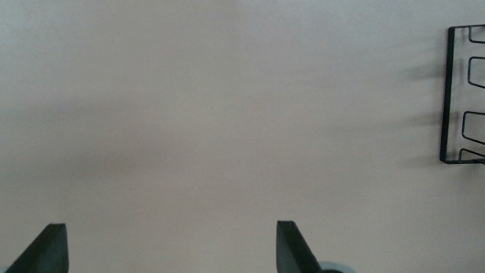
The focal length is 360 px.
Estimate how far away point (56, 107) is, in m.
0.584
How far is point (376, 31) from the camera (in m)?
0.560
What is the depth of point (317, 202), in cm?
60.8
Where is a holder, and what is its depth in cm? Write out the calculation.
Position in the image: (458, 94)
Endpoints: (462, 26), (462, 163)
Size in pixels = 163 − 26 = 137 px
Real size ≈ 22.8 cm
Distance from the camera = focal length × real size / size in pixels = 360 × 22.8 / 137 = 59.9 cm
